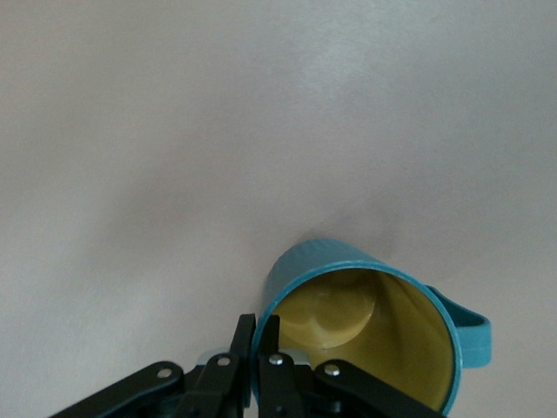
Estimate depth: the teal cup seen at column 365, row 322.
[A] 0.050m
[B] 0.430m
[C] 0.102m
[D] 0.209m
D
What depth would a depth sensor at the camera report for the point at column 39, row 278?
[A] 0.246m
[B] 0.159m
A
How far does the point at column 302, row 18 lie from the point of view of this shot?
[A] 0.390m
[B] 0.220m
B
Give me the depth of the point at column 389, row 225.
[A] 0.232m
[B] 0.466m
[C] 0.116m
A
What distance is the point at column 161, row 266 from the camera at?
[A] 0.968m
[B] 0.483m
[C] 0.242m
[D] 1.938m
C
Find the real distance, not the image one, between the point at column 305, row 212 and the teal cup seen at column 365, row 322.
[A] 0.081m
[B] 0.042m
A
